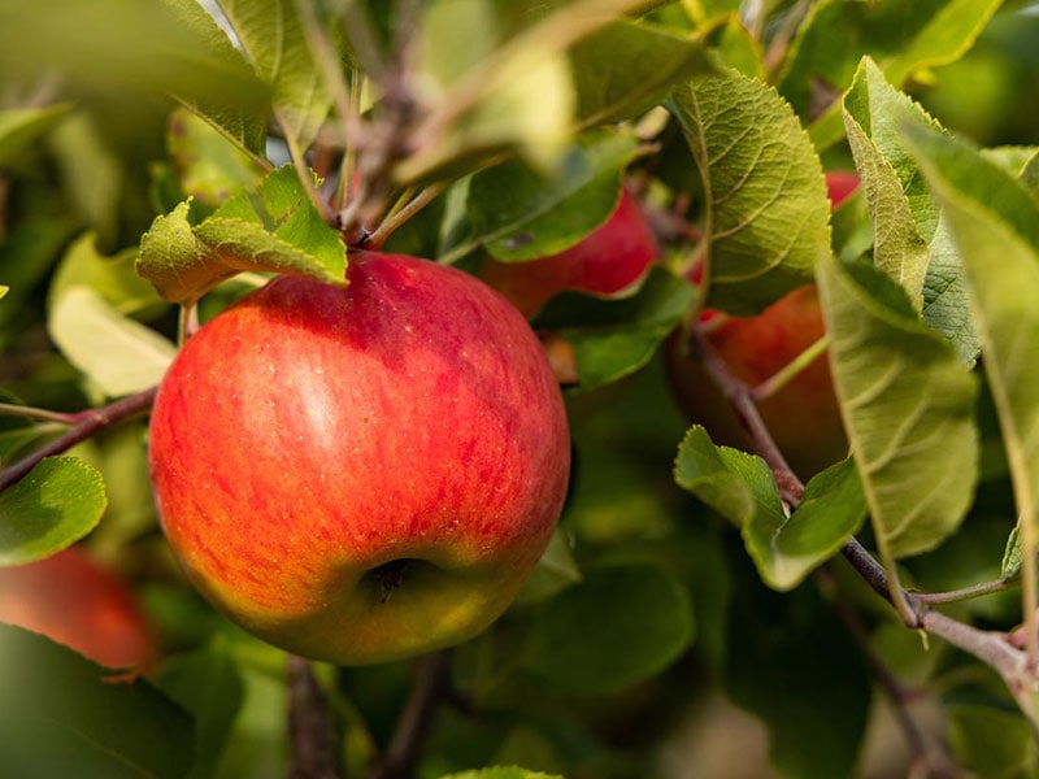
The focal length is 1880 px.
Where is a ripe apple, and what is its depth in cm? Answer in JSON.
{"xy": [360, 458], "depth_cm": 33.5}
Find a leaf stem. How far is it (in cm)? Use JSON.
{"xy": [790, 370], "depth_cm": 44.1}
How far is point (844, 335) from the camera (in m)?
0.307
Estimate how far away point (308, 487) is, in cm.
33.6
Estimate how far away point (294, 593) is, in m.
0.348
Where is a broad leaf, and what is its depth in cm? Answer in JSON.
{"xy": [899, 408], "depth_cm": 31.5}
